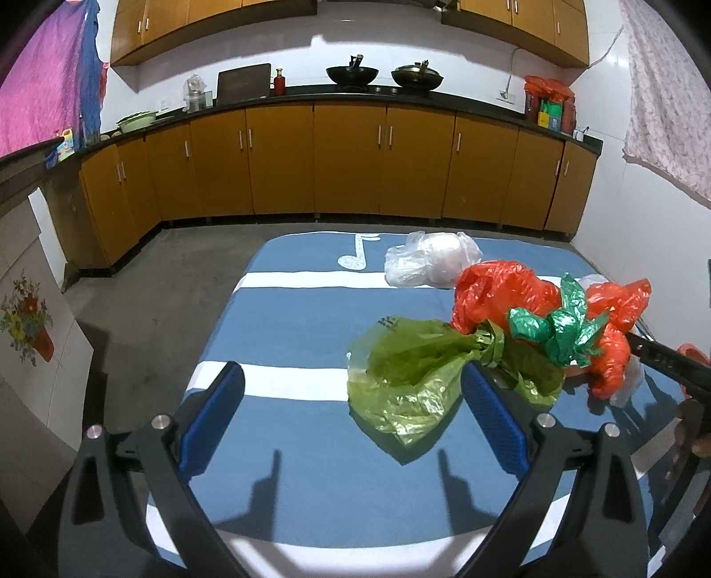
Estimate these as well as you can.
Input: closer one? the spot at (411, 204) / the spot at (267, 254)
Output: the spot at (267, 254)
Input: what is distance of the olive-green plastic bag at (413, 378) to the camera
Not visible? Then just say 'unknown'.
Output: 16.5 cm
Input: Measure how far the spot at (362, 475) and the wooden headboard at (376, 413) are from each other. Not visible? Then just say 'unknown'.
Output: unknown
